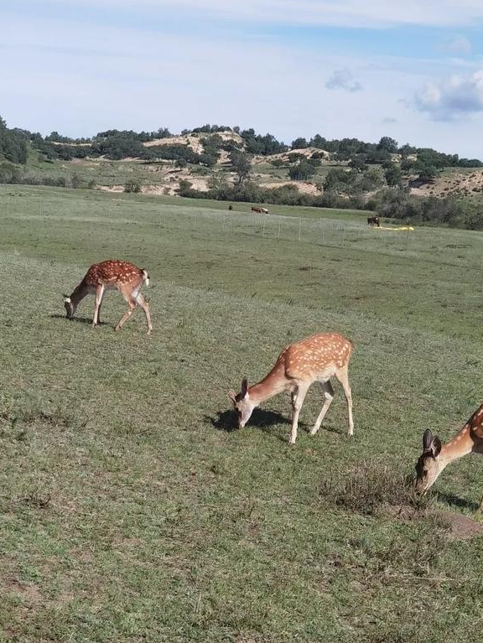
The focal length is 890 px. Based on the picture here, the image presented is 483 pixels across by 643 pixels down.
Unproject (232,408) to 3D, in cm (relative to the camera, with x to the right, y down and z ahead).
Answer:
(-17, 164, 1669)

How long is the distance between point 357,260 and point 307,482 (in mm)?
38510

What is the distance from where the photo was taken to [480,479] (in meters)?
14.4

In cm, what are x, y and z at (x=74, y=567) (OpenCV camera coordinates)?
(-177, 261, 942)

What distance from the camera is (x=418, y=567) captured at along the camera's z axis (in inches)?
411

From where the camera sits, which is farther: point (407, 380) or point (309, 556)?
point (407, 380)

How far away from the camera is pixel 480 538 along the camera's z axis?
11591mm

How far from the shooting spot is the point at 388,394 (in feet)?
63.7

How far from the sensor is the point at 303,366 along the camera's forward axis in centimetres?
1566

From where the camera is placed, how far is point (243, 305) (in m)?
30.4

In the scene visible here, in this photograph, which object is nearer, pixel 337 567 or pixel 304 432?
pixel 337 567

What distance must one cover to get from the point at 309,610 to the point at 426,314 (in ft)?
82.4

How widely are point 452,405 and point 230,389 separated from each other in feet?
15.5

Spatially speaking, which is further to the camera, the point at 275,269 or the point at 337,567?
the point at 275,269

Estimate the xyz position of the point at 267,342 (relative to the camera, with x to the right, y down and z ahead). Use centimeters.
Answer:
(68, 57, 2386)

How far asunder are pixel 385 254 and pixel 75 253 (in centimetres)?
2176

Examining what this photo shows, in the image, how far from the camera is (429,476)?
12599 mm

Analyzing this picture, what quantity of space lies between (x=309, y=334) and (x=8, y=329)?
8.99 m

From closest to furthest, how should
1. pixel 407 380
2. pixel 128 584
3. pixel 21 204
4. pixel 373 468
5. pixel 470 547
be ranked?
pixel 128 584 < pixel 470 547 < pixel 373 468 < pixel 407 380 < pixel 21 204

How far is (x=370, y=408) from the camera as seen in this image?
59.4 feet

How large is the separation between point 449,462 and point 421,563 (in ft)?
8.10

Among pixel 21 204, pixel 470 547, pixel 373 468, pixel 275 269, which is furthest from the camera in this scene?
pixel 21 204

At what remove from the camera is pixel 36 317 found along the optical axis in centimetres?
2286
